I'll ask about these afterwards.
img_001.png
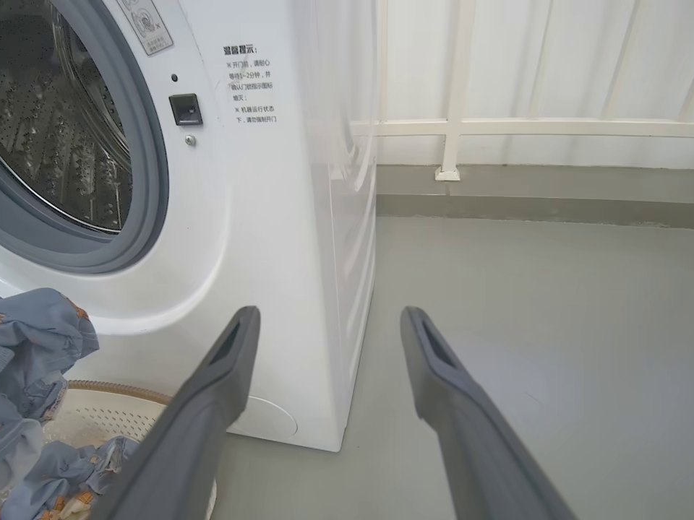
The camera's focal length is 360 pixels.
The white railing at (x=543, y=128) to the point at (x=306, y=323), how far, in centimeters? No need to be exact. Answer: Approximately 93 cm.
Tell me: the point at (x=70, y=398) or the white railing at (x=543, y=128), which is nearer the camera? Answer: The point at (x=70, y=398).
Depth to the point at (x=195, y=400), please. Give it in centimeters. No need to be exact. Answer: Approximately 7 cm.
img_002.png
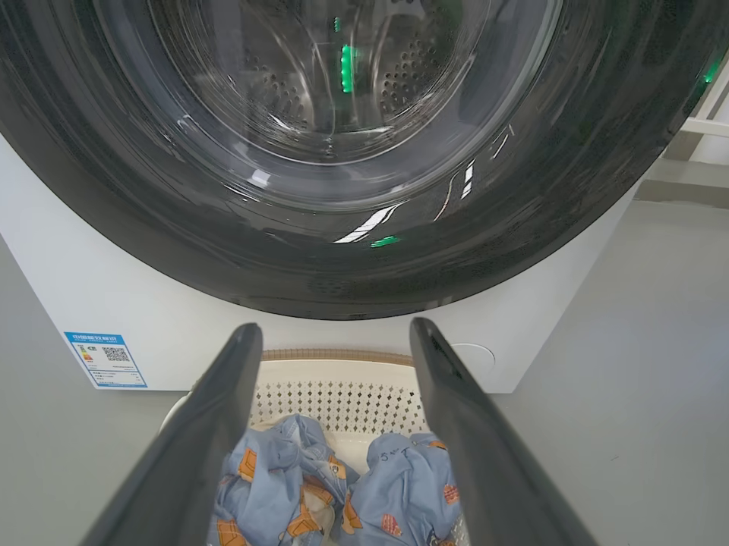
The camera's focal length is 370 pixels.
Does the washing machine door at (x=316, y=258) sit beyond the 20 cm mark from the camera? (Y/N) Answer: Y.
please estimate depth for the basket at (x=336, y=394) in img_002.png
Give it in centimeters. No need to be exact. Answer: Approximately 45 cm.
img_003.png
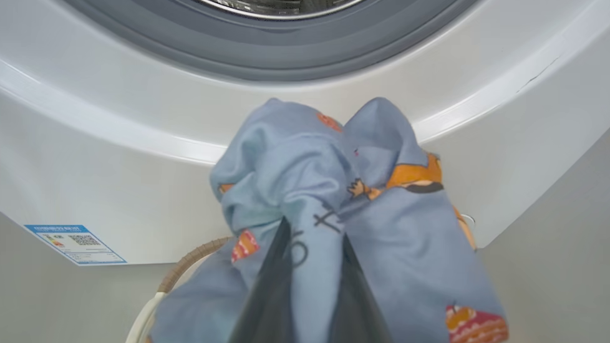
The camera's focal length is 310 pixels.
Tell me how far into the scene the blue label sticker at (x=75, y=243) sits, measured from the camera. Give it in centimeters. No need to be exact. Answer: Approximately 36 cm.
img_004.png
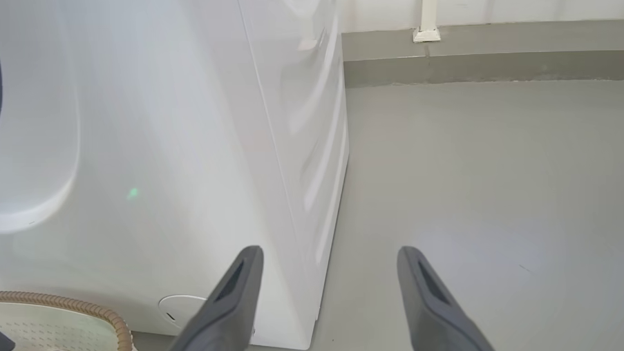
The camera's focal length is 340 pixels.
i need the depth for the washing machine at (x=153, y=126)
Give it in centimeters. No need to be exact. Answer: Approximately 19 cm.
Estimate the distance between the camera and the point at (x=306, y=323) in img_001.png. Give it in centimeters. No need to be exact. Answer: Approximately 33 cm.
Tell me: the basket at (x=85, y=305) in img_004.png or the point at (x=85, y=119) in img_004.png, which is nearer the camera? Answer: The point at (x=85, y=119) in img_004.png.
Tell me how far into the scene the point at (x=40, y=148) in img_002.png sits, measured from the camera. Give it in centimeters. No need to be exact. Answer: Approximately 24 cm.
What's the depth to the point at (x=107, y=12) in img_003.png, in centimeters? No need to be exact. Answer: Approximately 18 cm.
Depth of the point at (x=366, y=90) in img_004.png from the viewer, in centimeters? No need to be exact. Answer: Approximately 91 cm.
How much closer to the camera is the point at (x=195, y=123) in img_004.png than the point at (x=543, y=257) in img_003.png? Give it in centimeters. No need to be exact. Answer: 26 cm.
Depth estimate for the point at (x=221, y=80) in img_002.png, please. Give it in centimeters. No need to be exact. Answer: Approximately 29 cm.
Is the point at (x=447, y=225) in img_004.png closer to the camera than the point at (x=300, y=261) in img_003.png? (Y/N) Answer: N.
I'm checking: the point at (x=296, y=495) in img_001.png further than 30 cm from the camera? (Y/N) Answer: Y.
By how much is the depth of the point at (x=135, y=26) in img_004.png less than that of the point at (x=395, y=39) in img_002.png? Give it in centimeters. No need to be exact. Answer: 12 cm.
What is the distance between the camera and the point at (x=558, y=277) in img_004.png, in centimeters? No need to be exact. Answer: Approximately 43 cm.
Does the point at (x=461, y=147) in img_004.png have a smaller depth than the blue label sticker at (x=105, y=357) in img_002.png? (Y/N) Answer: N.
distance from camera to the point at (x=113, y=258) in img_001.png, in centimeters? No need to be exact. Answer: Approximately 35 cm.
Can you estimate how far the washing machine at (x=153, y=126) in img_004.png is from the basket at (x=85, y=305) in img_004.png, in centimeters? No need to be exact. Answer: Approximately 26 cm.
